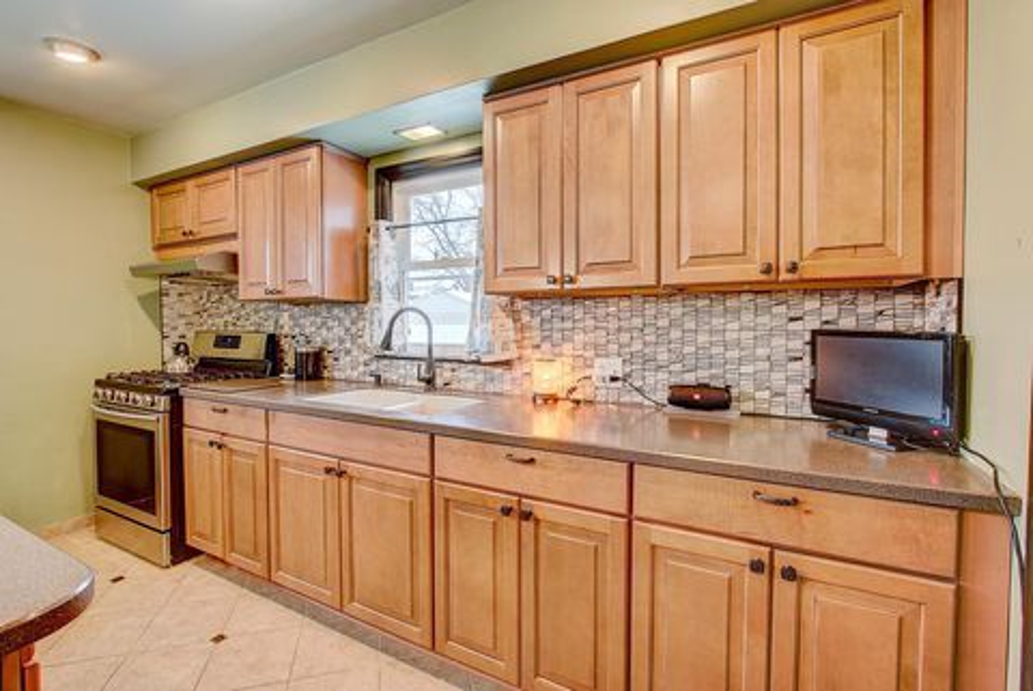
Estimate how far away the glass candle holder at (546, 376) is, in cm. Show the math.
Endpoints: (550, 358), (550, 398)
Real size: about 16.6 cm
Apparent size = 398 - 358 = 40 px
Focal length: about 520 px
Distance = focal length * real size / apparent size = 520 * 16.6 / 40 = 215.8 cm
